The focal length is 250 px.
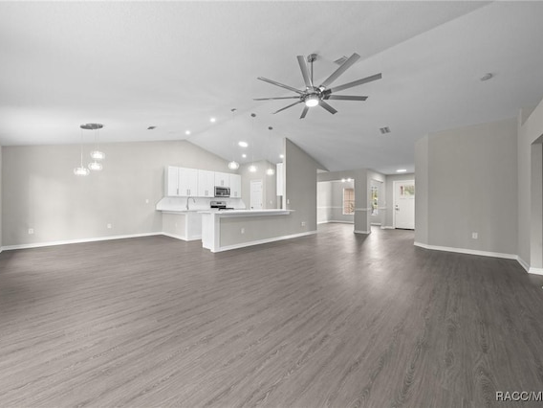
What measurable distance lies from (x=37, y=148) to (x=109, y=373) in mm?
6992

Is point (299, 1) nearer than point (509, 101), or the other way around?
point (299, 1)

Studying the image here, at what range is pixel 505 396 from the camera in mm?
1513

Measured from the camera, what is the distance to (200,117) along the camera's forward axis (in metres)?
5.51

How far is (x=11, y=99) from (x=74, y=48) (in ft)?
5.71

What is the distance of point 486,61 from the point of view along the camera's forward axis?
345 centimetres

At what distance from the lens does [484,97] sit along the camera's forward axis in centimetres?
434

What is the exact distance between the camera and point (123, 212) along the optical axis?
7.49 meters

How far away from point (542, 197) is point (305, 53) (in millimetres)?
4299

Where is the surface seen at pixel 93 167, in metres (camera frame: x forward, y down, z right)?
(5.27, -0.80, -3.89)

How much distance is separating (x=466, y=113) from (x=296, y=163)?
414 centimetres

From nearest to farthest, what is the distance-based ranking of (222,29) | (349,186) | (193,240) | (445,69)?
(222,29) < (445,69) < (193,240) < (349,186)

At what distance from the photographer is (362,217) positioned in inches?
360

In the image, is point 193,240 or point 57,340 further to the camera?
point 193,240

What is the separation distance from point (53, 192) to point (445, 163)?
9.65m

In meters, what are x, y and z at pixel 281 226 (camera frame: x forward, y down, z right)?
(7.44, 0.67, 0.29)

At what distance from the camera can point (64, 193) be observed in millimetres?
6416

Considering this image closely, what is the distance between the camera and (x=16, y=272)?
12.5 ft

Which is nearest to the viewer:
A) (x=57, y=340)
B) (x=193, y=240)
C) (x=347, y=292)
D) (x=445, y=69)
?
(x=57, y=340)

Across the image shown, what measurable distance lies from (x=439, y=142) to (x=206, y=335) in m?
6.35

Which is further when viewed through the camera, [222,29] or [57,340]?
[222,29]

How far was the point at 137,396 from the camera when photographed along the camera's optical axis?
1404 mm

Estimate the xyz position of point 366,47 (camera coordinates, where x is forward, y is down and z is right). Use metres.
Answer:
(3.08, -1.90, 1.15)
